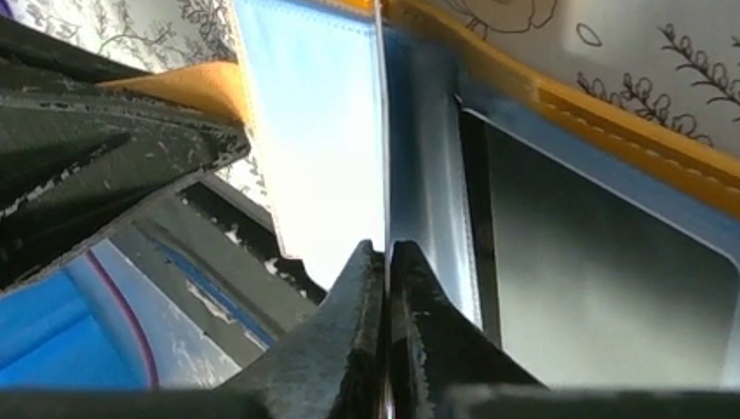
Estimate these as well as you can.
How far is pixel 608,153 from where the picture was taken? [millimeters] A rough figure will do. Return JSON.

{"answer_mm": 123}

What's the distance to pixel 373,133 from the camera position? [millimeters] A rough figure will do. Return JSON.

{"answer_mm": 161}

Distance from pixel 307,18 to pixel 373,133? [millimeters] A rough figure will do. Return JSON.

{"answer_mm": 28}

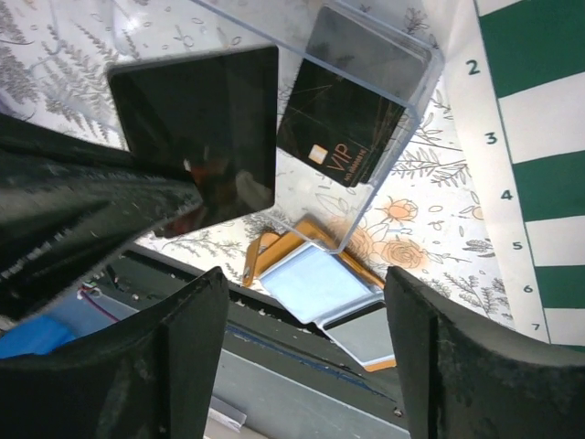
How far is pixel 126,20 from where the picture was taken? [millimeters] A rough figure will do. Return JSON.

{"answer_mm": 250}

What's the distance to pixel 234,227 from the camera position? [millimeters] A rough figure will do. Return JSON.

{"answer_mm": 341}

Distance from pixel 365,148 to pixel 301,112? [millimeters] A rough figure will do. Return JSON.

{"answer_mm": 41}

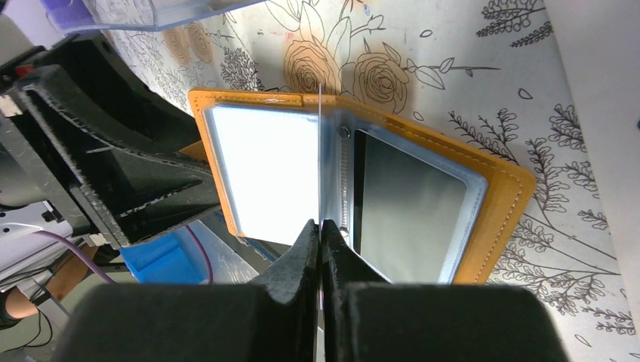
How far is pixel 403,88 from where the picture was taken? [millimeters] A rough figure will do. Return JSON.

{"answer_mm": 123}

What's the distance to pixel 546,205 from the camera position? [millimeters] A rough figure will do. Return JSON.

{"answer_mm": 106}

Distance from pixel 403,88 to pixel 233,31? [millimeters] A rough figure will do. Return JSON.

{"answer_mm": 113}

